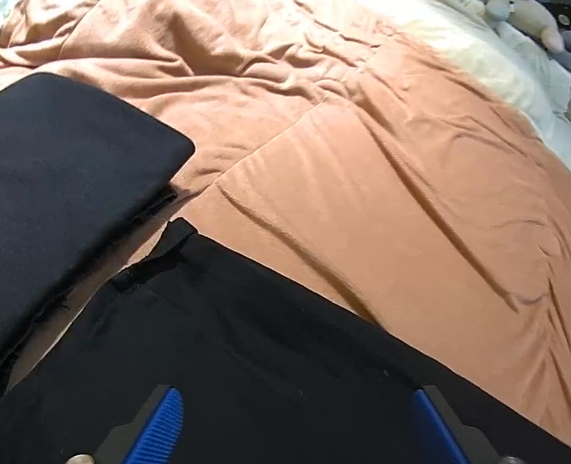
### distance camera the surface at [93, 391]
Around 6.8 inches.

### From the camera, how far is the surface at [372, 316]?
Around 11.1 inches.

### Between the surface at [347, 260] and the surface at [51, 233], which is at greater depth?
The surface at [347, 260].

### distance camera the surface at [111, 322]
Around 7.8 inches.

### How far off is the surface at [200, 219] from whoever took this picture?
Around 11.7 inches.

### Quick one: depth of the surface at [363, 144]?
Around 17.4 inches.

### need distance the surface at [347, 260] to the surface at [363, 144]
Around 7.6 inches.

